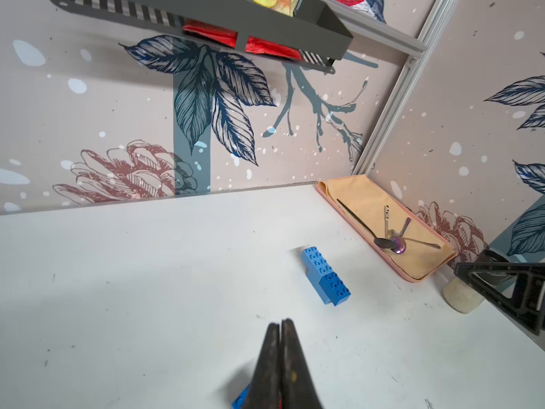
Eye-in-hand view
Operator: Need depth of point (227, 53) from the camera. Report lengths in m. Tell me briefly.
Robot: The distance from the camera to point (227, 53) is 0.476 m.
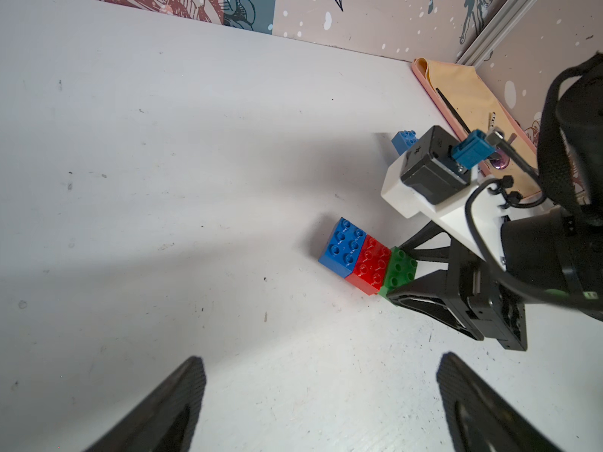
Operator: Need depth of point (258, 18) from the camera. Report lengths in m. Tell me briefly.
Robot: The distance from the camera to point (258, 18) is 0.454 m.
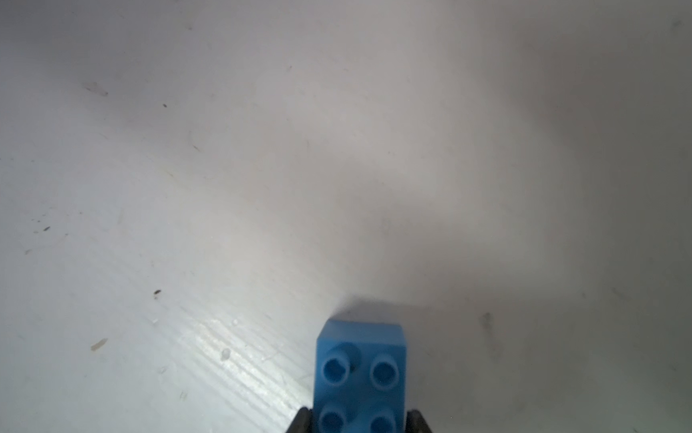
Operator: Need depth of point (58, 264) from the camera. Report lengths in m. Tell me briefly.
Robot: The distance from the camera to point (58, 264) is 0.125 m.
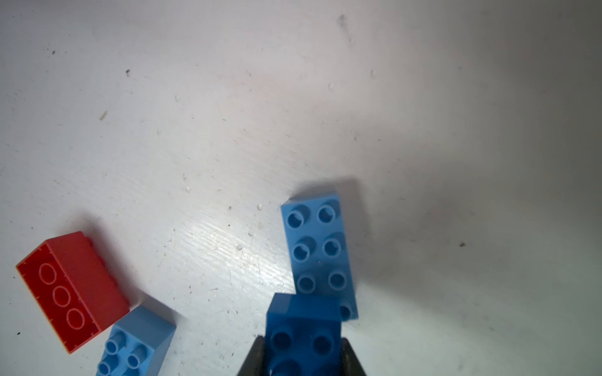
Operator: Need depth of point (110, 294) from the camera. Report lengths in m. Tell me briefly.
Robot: The distance from the camera to point (110, 294) is 0.144 m.
